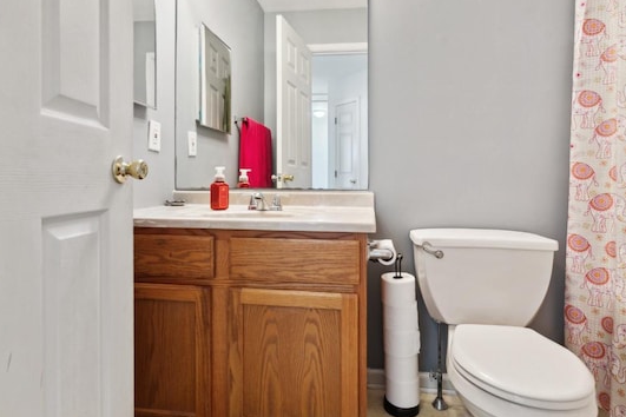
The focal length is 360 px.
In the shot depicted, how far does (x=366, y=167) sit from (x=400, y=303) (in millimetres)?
597

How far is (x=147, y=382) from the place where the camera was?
47.9 inches

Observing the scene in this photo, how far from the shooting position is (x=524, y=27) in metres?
1.50

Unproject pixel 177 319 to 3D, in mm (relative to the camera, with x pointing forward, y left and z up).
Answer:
(1192, 433, -356)

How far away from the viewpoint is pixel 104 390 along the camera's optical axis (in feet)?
2.51

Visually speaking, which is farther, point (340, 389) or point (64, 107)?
point (340, 389)

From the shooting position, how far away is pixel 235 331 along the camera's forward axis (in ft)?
3.80

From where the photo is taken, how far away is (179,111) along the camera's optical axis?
67.7 inches

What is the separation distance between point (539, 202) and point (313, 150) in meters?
1.00

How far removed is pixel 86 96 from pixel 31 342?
0.43 meters

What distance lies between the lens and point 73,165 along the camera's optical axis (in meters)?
0.66

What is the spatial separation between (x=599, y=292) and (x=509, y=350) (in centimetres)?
58

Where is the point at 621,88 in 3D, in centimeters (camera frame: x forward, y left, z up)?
(127, -111, 43)

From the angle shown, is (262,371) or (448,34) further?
(448,34)

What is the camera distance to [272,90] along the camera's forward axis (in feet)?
5.42

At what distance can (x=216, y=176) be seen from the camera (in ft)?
5.14

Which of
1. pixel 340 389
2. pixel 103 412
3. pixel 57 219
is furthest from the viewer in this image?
pixel 340 389

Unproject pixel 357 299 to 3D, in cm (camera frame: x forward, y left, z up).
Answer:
(110, -14, -27)

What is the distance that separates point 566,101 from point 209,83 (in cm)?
158

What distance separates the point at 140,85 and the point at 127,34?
0.71 meters

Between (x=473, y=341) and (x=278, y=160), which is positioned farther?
(x=278, y=160)

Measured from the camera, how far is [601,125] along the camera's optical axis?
1362mm

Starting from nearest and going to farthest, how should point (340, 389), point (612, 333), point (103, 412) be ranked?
point (103, 412), point (340, 389), point (612, 333)
